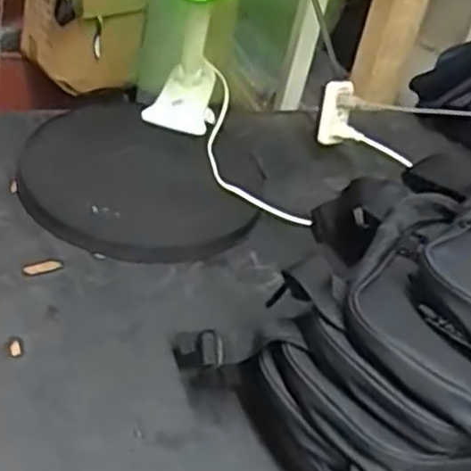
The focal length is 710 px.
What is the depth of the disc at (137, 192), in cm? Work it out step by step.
Edges: (35, 129), (241, 240)
Real size ≈ 26.6 cm
Size in pixels = √((241 − 35)² + (240 − 129)²) = 234 px
Depth = focal length × real size ÷ size in pixels = 710 × 26.6 ÷ 234 = 80.7 cm
